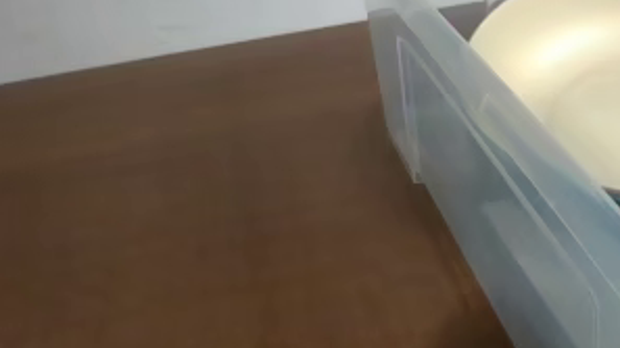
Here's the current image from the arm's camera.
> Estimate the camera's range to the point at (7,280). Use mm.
377 mm.
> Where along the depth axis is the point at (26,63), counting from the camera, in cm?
59.8 cm.
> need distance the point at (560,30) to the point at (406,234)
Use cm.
16.4 cm.
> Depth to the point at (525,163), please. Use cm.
18.7 cm.
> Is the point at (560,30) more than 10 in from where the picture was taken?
Yes.
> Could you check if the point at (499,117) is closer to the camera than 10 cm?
No.
